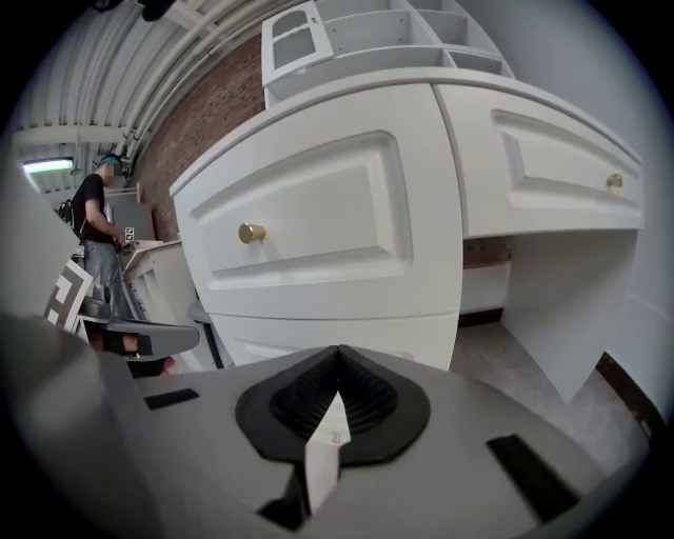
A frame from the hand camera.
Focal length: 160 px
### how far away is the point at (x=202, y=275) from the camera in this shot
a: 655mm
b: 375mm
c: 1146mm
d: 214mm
d

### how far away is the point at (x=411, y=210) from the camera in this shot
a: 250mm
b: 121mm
b

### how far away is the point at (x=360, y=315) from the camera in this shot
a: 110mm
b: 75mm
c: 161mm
c

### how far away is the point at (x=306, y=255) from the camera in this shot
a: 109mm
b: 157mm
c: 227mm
b

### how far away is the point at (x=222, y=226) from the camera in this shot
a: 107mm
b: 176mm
b

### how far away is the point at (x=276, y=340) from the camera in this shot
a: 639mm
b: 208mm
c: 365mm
b

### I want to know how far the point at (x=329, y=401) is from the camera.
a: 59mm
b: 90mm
b

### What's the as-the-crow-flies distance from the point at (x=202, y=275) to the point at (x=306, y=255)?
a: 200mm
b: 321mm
a

